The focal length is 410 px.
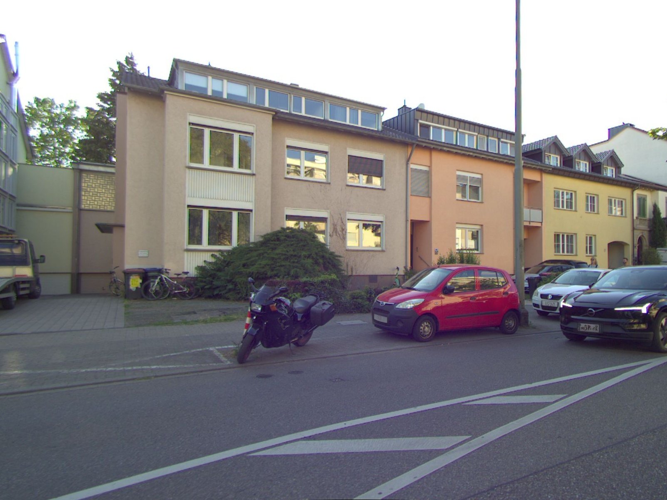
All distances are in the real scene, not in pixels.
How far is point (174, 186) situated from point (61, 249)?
13.3 metres

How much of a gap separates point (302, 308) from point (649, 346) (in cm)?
641

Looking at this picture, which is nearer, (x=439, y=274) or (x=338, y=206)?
(x=439, y=274)

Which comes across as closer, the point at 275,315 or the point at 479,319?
the point at 275,315

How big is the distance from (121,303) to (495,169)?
21.5 m

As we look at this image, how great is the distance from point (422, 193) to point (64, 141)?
41.3m

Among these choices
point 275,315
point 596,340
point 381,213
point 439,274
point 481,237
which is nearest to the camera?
point 275,315

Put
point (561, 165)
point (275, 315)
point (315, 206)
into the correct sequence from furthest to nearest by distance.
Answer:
point (561, 165)
point (315, 206)
point (275, 315)

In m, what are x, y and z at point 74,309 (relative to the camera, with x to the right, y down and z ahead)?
(-7.15, 1.58, 11.93)

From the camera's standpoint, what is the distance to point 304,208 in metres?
19.5

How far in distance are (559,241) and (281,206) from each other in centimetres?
2551

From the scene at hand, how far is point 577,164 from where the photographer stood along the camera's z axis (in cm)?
3041

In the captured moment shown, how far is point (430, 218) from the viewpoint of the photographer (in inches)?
896

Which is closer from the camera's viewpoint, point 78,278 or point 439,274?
point 439,274

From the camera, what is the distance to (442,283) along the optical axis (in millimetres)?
8475

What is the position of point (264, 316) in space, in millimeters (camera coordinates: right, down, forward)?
(-1156, 1071, 7031)

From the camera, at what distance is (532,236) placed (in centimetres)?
2736

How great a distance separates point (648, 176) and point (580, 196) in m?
18.5

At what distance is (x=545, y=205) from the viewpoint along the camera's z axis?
27236 millimetres

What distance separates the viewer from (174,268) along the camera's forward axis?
16069 mm

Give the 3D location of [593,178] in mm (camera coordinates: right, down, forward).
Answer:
(19715, -5235, 29790)

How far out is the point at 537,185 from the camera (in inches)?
1070

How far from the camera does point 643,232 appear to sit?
3304 cm
